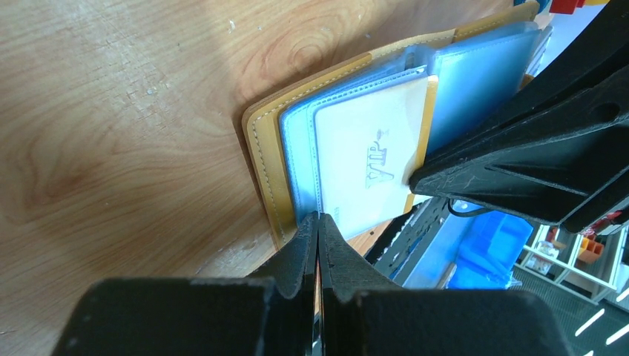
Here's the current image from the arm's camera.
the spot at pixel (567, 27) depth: 55 cm
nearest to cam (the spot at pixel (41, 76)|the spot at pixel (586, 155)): the spot at pixel (41, 76)
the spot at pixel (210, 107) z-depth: 9 cm
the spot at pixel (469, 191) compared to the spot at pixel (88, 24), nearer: the spot at pixel (88, 24)
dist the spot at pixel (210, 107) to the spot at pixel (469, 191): 13 cm
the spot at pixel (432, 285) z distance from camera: 62 cm
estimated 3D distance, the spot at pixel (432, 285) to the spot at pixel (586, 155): 53 cm
